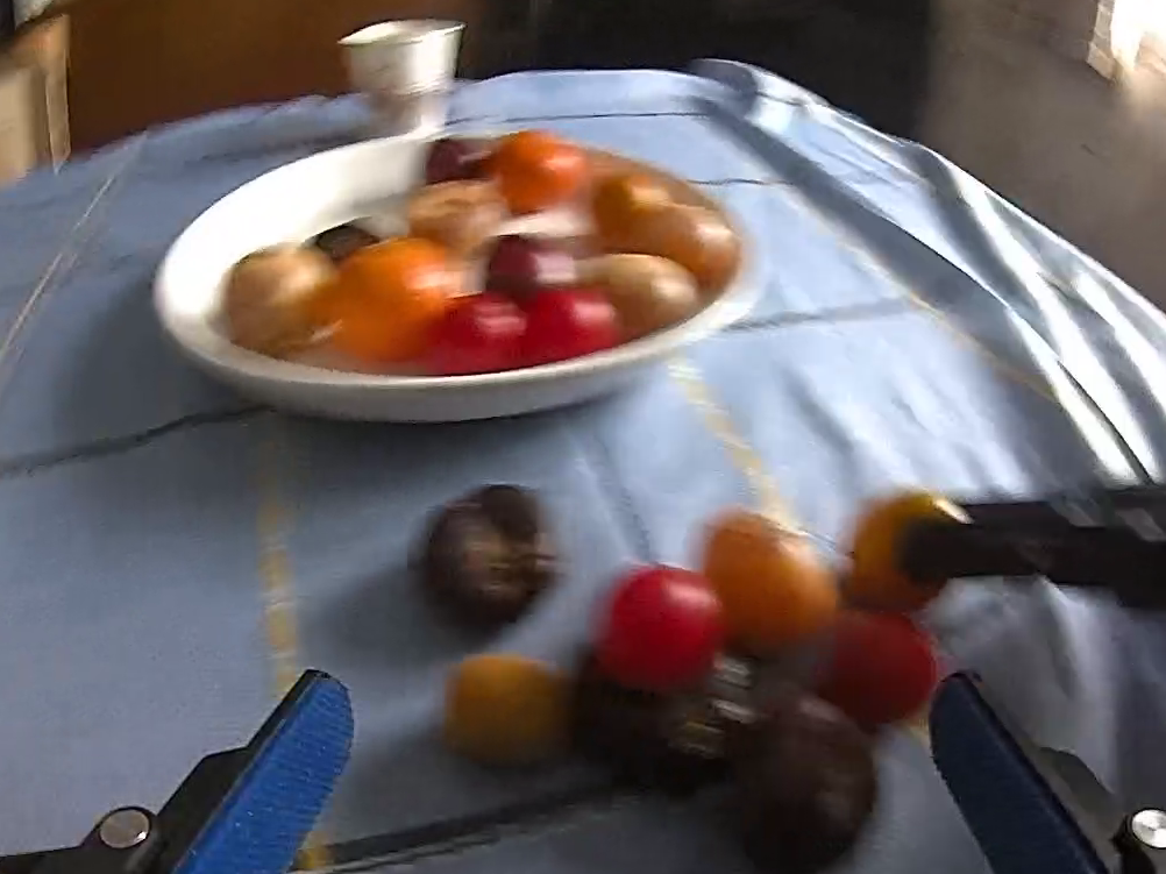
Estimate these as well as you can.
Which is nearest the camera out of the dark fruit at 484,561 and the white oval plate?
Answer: Closer: the dark fruit
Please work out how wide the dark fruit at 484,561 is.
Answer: Looks like 0.036 m.
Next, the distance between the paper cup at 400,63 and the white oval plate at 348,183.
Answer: About 0.144 m apart.
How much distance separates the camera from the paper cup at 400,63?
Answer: 0.416 m, roughly.
